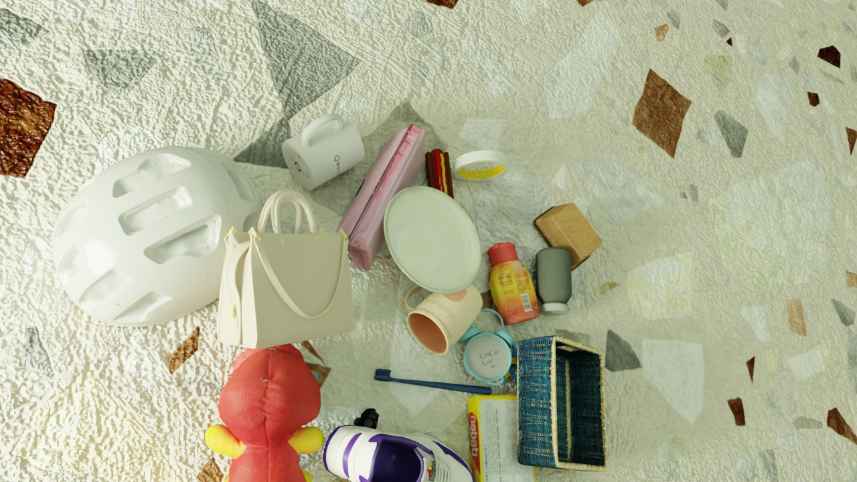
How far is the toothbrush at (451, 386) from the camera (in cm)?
94.0
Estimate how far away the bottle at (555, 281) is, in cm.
103.6
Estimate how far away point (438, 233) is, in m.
0.918
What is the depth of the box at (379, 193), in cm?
96.3
